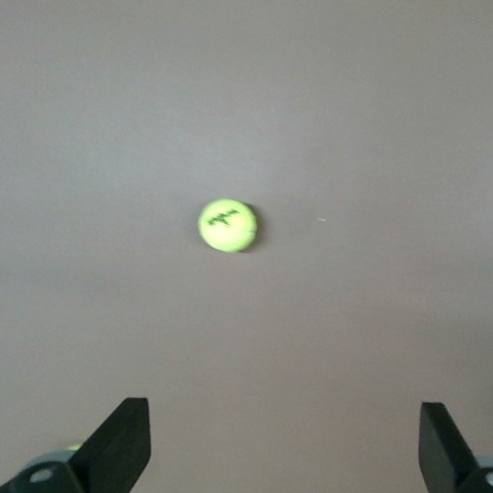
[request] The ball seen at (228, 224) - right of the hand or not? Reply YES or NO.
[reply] NO
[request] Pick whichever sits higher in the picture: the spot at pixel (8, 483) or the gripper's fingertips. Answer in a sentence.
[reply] The gripper's fingertips are higher in the picture.
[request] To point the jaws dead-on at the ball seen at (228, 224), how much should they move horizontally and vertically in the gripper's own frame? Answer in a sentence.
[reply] In the tool frame, pointing the fingers straight at the ball seen at (228, 224) calls for a shift of 100 millimeters to the left and 62 millimeters up.
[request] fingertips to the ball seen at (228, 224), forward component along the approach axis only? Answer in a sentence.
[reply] The forward distance from the fingertips along the tool axis to the ball seen at (228, 224) is 427 millimeters.
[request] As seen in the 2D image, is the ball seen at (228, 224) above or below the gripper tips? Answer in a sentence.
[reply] In the 2D image, the ball seen at (228, 224) is above the gripper tips.
